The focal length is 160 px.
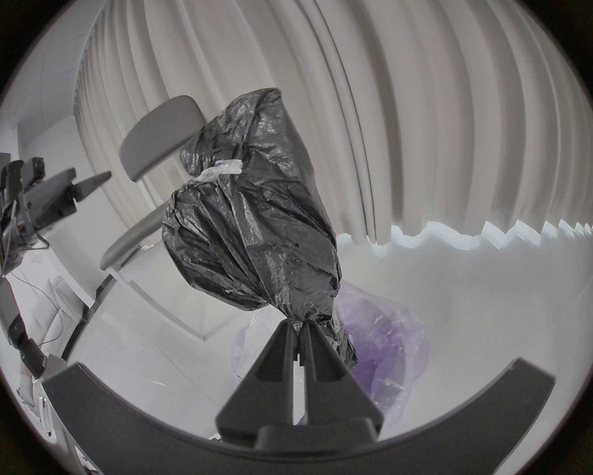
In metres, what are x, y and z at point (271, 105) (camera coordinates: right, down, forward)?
(-0.010, -0.055, 0.055)

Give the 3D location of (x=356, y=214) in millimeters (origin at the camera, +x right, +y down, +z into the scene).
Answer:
(208, -82, 528)

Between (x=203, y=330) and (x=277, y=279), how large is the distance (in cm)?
68.2

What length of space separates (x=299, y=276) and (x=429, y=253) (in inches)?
24.68

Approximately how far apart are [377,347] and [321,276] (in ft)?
0.628

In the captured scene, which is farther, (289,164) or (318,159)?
(318,159)

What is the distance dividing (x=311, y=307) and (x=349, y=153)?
1.500 ft

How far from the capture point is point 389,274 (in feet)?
1.570

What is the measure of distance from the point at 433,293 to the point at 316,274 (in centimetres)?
51.0

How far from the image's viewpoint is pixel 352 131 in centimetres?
36.4

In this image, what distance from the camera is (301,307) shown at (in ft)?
0.243

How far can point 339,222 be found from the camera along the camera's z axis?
2.128 ft

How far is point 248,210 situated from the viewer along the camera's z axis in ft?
0.206

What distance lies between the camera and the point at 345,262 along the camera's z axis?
593 millimetres

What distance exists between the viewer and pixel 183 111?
0.411m

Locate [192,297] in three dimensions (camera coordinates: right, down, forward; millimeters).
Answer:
(-532, 308, 712)

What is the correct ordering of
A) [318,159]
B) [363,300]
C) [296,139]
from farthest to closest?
[318,159]
[363,300]
[296,139]

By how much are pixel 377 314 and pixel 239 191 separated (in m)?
0.226

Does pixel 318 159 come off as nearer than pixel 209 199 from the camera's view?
No

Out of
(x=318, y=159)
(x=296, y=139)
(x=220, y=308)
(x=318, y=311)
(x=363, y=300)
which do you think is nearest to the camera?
(x=296, y=139)

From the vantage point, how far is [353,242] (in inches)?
25.78

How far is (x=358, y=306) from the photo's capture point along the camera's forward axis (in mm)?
215

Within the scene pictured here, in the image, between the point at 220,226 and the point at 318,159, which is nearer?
the point at 220,226
